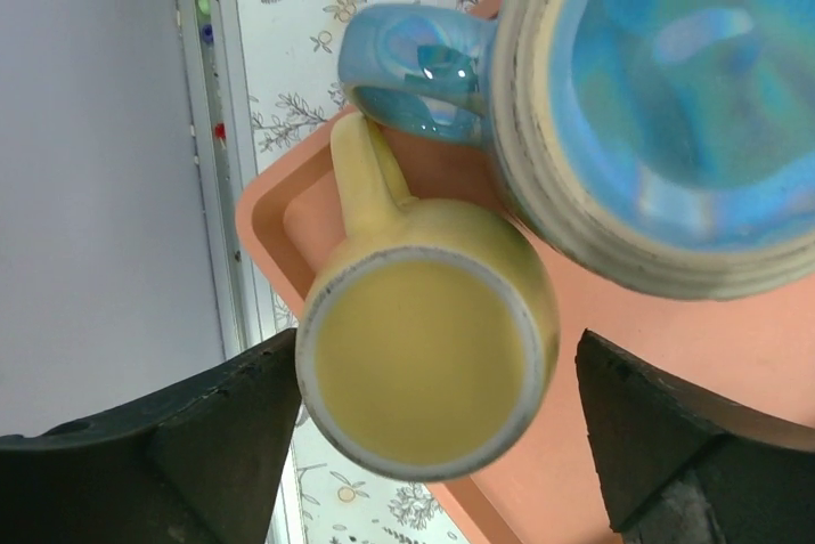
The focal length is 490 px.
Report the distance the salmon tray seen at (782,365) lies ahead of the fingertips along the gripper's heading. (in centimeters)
Approx. 2.1 cm.
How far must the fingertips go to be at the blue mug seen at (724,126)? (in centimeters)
roughly 9.3 cm
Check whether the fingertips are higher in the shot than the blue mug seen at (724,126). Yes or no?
No.
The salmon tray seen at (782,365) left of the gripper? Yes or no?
No
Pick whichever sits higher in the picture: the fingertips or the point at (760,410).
The fingertips.
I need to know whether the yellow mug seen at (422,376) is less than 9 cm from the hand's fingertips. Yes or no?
Yes
